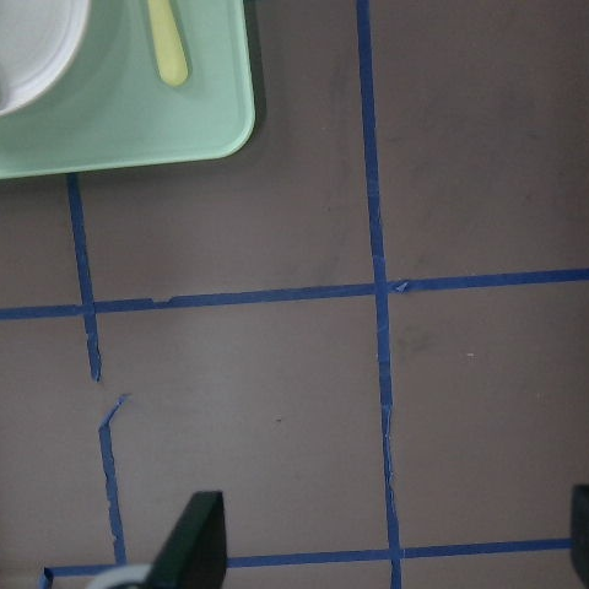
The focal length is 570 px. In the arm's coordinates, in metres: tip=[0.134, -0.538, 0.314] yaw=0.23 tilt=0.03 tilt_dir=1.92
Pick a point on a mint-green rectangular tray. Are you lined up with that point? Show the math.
Mint-green rectangular tray: at (111, 115)
Spot straight below the gripper: (371, 337)
Offset right in the image ≈ -0.204 m
Offset up in the image ≈ 0.183 m
Image right, in the arm's axes = (cos(yaw), sin(yaw)) = (cos(0.23), sin(0.23)) = (0.974, 0.228)
Image up, in the arm's axes = (-sin(yaw), cos(yaw)) = (-0.228, 0.974)
Move = offset right * image right + offset up * image up = -0.204 * (0.974, 0.228) + 0.183 * (-0.228, 0.974) = (-0.240, 0.132) m
New position = tip + move = (0.134, -0.538) + (-0.240, 0.132) = (-0.106, -0.406) m
Length of the move = sqrt((-0.240)^2 + 0.132^2) = 0.274 m
Lined up (within 0.02 m)? 0.274 >= 0.02, so no
